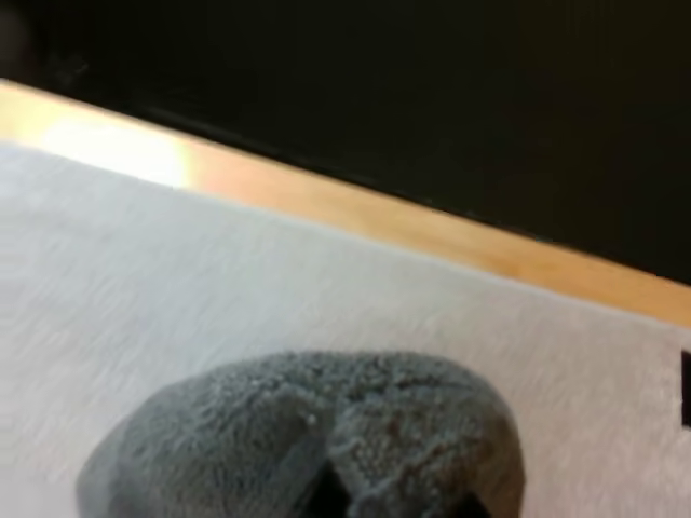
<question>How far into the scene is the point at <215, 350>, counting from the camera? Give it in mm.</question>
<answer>485 mm</answer>
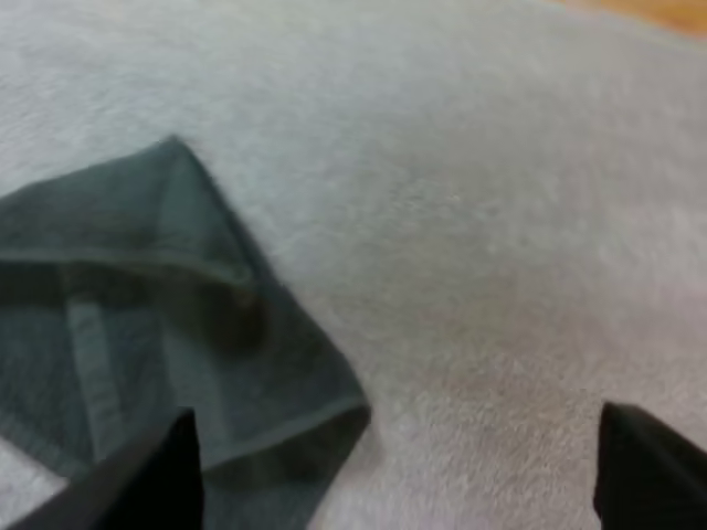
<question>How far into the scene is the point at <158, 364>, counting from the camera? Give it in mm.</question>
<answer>391 mm</answer>
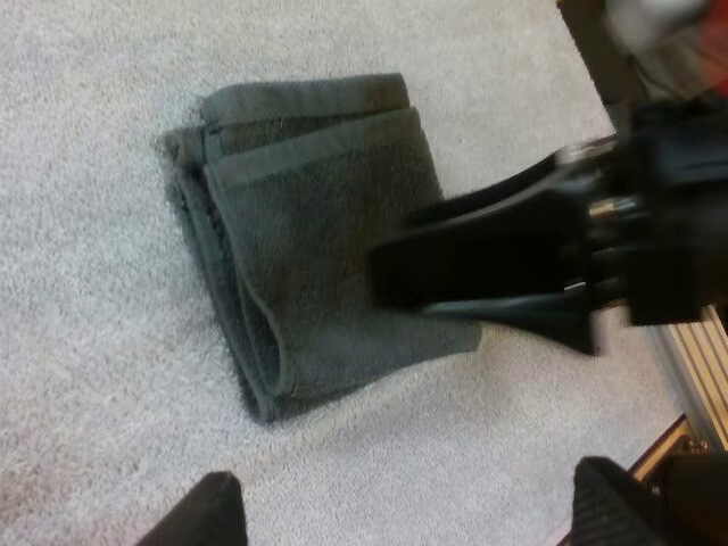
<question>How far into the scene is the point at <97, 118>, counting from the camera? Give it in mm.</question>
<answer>275 mm</answer>
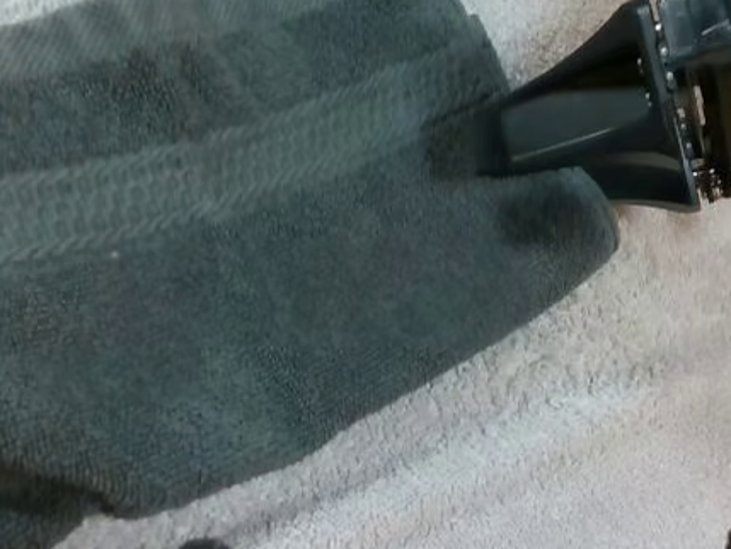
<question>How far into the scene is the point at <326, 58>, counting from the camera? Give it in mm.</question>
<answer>340 mm</answer>
